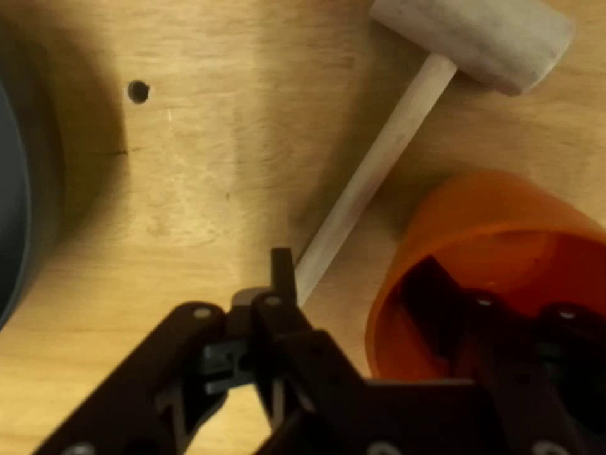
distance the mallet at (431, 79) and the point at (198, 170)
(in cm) 10.6 centimeters.
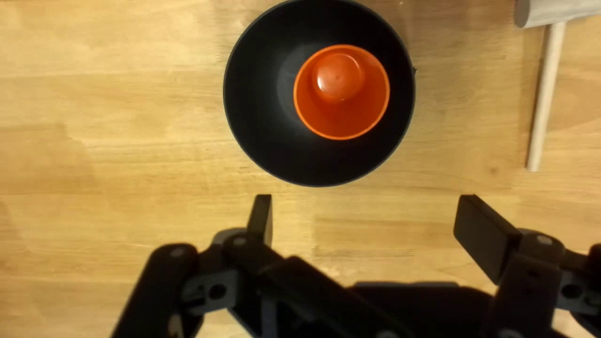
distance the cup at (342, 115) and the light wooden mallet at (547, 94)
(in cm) 20.8 centimeters.
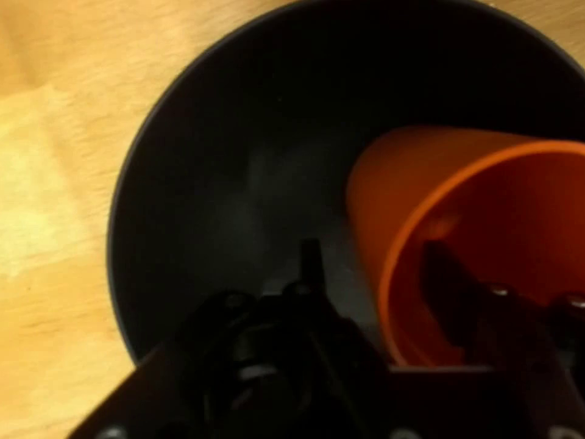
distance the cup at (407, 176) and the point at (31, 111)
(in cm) 18.0 centimeters.
